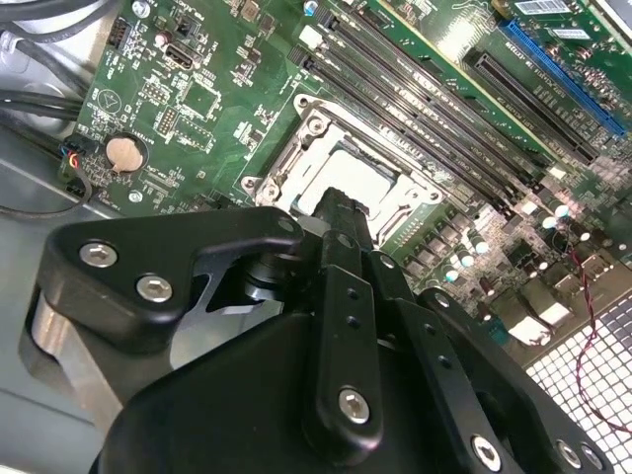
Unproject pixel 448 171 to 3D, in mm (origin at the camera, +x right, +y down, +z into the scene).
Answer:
(77, -37, 224)

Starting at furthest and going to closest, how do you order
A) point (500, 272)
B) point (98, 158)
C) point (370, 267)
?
point (500, 272) → point (98, 158) → point (370, 267)

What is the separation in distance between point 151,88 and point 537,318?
10.44 inches

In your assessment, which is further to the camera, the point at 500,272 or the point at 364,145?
the point at 500,272

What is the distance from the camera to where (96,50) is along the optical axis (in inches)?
8.13

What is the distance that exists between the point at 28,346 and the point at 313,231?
0.257 ft

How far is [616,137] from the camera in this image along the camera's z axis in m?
0.213

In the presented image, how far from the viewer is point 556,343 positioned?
0.803 feet

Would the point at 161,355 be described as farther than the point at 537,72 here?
No

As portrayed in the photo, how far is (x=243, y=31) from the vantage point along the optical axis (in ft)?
0.622

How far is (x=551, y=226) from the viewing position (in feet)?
0.763

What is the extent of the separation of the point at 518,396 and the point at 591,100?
0.174m

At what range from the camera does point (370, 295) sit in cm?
9.5

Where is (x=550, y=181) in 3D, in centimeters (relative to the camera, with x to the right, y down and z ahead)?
(13.2, -3.0, 21.8)

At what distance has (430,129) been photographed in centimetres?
21.1

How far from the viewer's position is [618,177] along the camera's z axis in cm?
22.6

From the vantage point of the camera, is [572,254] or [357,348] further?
[572,254]

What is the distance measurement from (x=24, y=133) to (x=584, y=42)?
28.6cm

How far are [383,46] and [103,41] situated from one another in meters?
0.146

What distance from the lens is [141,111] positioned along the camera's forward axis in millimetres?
210

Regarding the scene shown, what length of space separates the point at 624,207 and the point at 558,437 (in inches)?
8.39

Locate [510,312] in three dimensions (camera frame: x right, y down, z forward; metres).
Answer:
(0.129, 0.051, 0.256)

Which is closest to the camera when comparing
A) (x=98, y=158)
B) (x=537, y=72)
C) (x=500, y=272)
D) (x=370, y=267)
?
(x=370, y=267)
